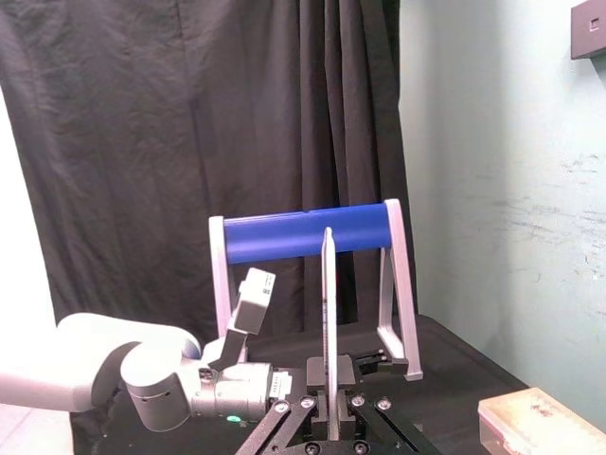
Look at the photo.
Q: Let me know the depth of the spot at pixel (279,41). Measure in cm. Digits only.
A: 111.6
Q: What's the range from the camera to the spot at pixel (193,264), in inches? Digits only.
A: 51.4
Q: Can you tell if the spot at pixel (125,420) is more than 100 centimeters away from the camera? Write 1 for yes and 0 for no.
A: 0
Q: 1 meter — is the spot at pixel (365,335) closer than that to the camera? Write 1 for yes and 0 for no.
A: 1
